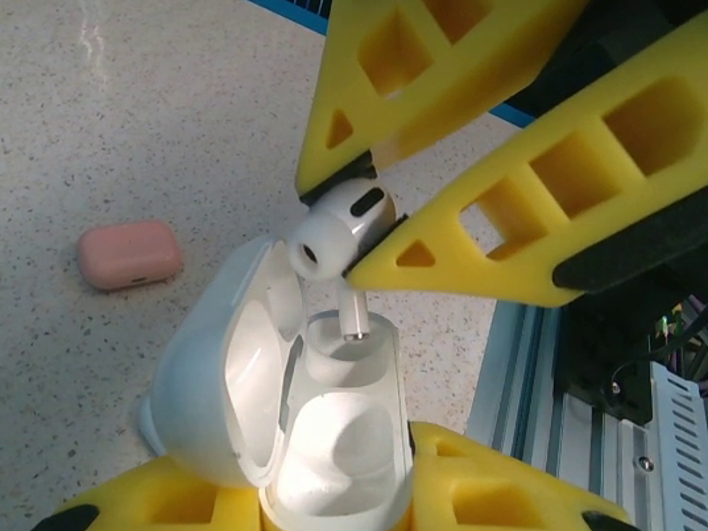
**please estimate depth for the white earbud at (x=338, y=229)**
3 inches

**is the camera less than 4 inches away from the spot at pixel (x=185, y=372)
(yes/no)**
Yes

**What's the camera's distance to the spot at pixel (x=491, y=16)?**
3 inches

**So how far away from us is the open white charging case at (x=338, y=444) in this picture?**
3 inches

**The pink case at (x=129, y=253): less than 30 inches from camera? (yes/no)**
Yes

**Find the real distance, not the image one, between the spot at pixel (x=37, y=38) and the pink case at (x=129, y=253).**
12 inches

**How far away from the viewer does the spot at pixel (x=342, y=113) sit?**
3 inches

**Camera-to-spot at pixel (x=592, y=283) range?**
3 inches

